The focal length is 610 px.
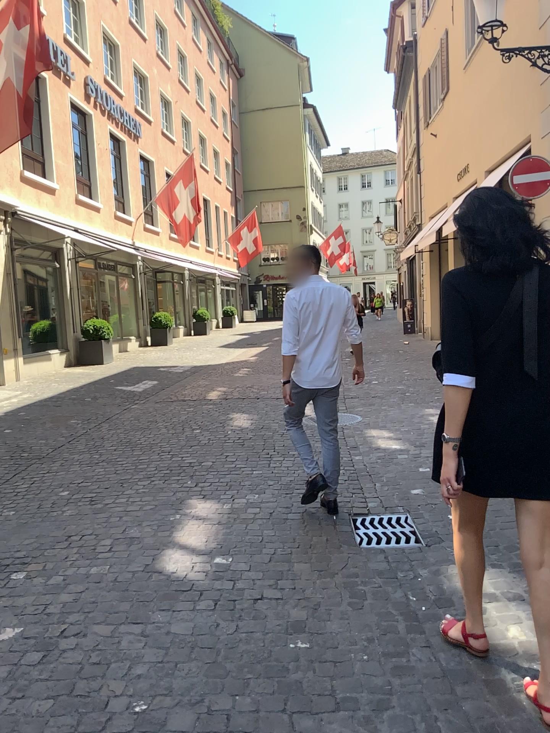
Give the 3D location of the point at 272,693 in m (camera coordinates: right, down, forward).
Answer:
(-0.01, 1.14, 2.13)

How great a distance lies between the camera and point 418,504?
4176mm

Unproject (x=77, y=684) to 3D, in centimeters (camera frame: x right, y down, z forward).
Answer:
(-73, 117, 223)

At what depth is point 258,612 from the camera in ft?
8.81

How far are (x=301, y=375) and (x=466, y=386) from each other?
1.96 m

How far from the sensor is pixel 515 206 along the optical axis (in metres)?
1.95

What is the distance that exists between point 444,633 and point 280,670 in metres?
0.71

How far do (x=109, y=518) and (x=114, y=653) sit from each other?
167cm

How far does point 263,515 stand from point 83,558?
45.7 inches

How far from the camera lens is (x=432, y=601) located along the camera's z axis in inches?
110

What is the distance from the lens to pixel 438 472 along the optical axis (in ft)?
6.95

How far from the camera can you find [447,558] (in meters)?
3.31

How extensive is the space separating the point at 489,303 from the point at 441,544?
81.1 inches

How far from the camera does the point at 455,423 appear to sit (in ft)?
6.37

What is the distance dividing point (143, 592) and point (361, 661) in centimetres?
113

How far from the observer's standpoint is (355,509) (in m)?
4.09

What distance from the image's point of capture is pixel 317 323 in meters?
3.81

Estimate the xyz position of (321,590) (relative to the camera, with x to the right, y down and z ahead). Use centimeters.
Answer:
(21, 107, 291)
